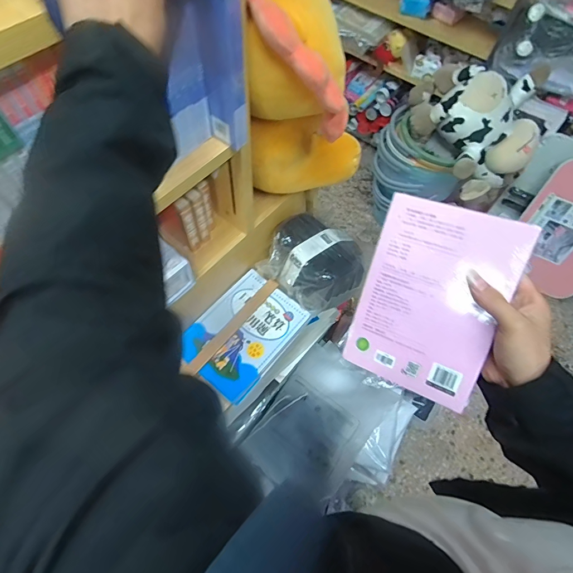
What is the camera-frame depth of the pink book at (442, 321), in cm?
42.0
